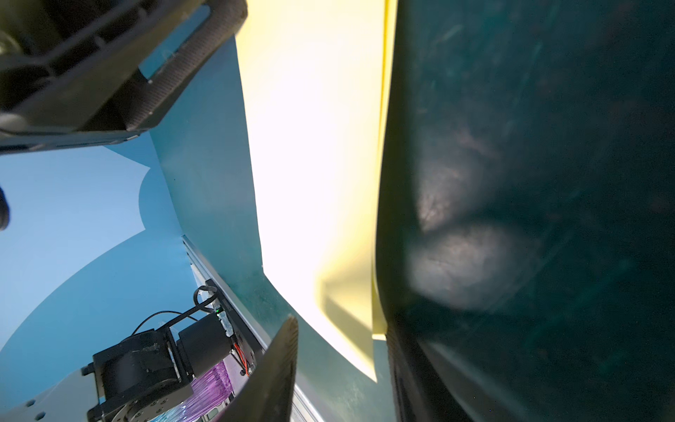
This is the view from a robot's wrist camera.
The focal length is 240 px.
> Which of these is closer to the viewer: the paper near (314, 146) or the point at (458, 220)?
The point at (458, 220)
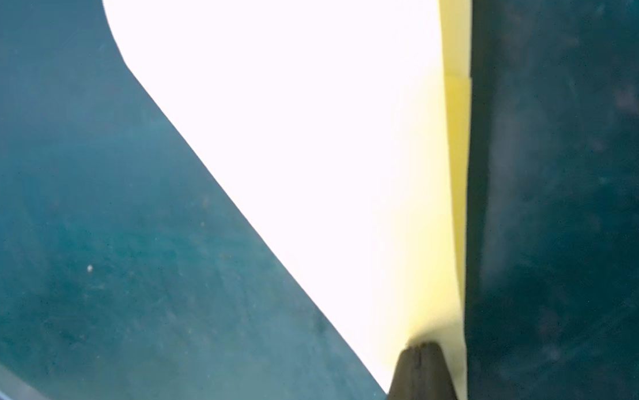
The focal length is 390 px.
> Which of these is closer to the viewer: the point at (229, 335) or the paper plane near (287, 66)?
The paper plane near (287, 66)
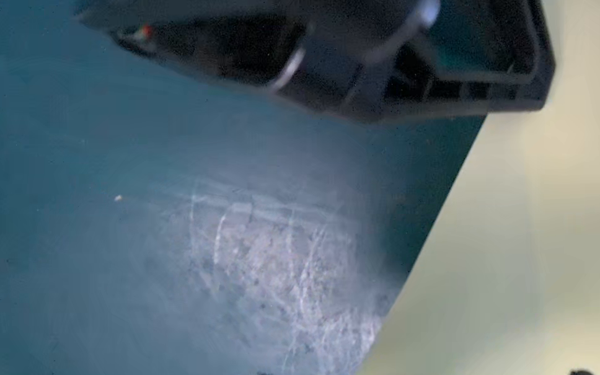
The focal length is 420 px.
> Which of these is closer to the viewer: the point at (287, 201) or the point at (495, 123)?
The point at (495, 123)
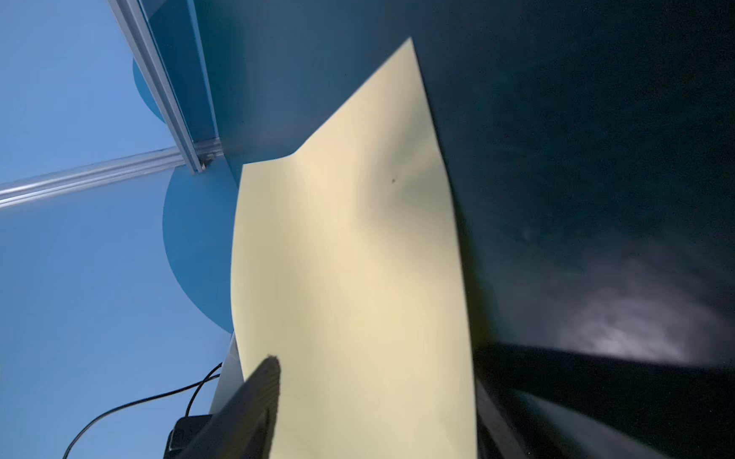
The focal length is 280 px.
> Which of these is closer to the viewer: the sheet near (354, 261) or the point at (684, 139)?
The point at (684, 139)
